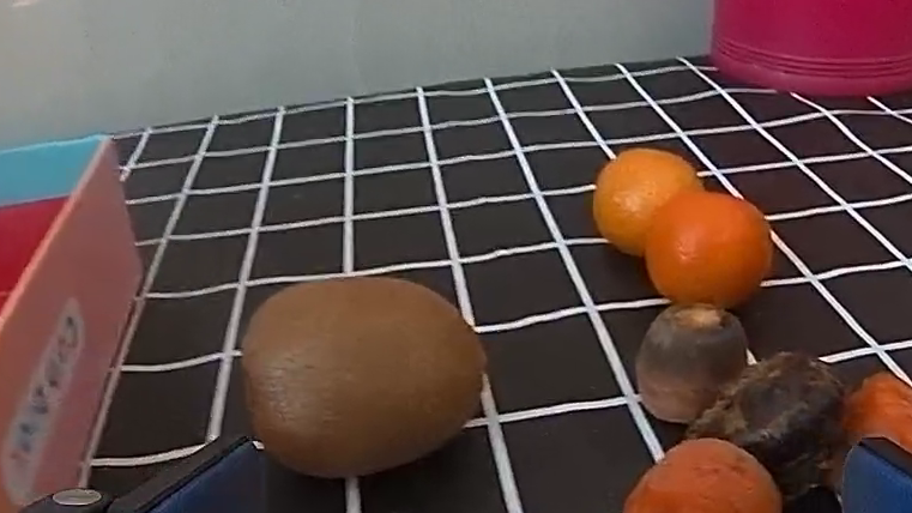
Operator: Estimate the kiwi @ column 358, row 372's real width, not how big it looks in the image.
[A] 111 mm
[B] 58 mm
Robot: B
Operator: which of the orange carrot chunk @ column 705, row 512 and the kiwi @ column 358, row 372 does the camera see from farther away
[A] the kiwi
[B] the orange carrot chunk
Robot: A
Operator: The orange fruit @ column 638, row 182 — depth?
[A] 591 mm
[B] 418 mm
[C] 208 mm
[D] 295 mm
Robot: D
